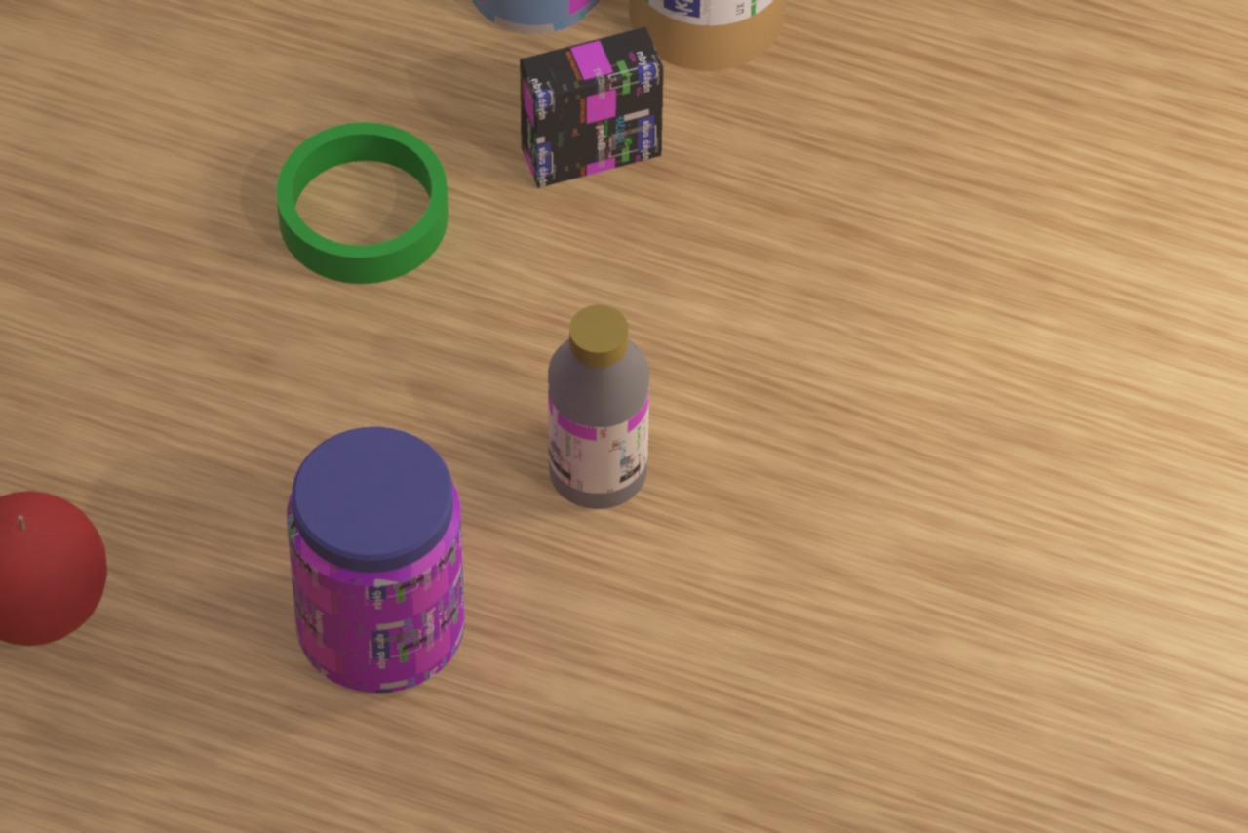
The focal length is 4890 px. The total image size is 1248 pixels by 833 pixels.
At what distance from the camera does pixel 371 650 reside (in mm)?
2458

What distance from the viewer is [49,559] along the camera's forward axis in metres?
2.462

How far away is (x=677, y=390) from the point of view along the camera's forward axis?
102.70 inches

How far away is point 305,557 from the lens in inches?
95.21

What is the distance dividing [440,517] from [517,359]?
0.746ft

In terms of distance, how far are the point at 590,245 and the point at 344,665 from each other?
0.314 m

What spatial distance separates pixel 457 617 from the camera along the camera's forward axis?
248.6 centimetres

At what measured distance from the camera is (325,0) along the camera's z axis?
108.71 inches

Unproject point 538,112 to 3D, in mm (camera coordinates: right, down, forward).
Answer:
(-46, -163, 2630)

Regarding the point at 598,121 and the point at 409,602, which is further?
the point at 598,121

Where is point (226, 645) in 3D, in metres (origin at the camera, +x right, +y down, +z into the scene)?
(-0.204, 0.117, 2.515)

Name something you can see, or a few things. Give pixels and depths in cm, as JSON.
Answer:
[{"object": "jar", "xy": [376, 560], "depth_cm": 239.7}, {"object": "bottle", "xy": [598, 412], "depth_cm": 249.3}]

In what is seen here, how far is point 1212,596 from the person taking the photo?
2.536m

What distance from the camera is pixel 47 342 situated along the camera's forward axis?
2623mm

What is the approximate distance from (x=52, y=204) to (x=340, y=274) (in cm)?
16.8

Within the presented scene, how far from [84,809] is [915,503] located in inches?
18.23

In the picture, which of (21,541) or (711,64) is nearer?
(21,541)
